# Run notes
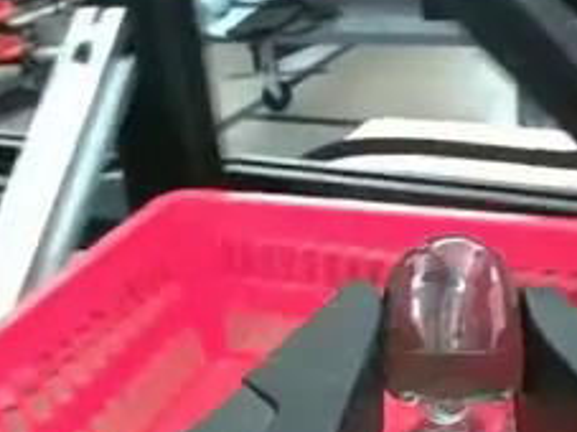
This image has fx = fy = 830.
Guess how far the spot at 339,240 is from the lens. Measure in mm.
243 mm
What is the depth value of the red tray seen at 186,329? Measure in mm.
259 mm
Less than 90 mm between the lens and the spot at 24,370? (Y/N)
N
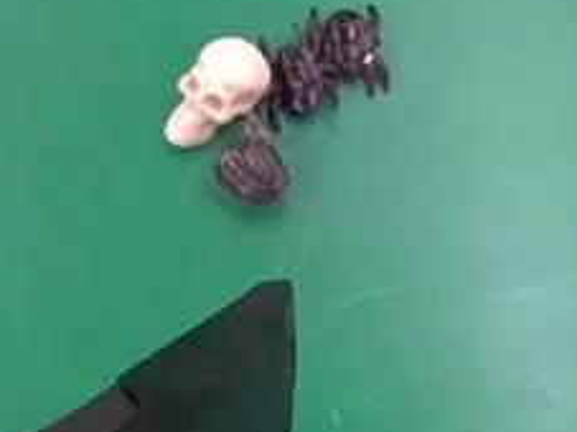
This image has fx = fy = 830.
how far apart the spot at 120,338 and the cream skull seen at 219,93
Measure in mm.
72 mm
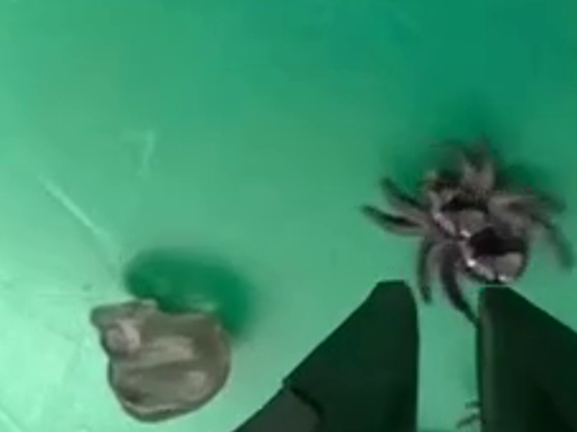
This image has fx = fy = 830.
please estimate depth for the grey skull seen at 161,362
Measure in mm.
137 mm
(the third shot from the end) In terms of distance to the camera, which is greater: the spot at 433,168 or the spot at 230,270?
The spot at 433,168
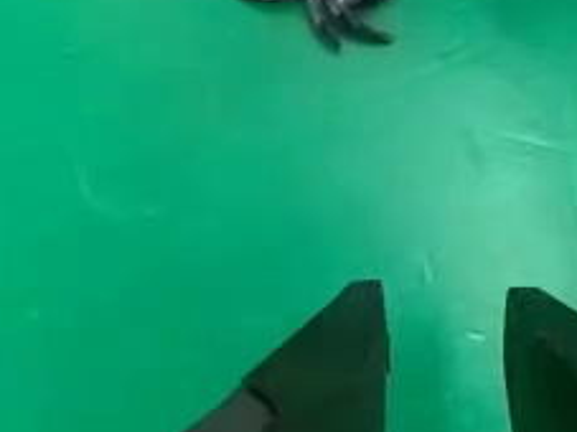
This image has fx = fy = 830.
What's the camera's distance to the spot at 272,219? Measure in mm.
141 mm
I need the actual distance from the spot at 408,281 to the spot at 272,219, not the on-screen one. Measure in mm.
25 mm
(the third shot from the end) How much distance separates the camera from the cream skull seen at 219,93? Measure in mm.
230 mm
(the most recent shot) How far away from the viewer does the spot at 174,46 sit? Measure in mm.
147 mm
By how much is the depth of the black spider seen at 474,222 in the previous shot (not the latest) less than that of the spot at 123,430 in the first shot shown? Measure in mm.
114 mm
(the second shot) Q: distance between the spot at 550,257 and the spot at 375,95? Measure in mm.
71 mm
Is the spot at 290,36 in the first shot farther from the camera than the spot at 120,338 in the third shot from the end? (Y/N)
Y
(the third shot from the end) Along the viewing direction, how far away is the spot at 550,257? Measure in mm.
232 mm
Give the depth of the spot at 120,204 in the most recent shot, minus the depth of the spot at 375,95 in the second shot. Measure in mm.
-104 mm
